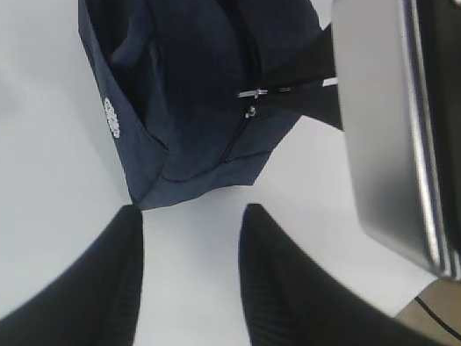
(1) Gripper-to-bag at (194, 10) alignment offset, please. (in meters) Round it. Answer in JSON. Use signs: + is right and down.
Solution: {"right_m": 0.00, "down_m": -0.04}
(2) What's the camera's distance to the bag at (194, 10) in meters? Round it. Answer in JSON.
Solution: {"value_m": 0.25}
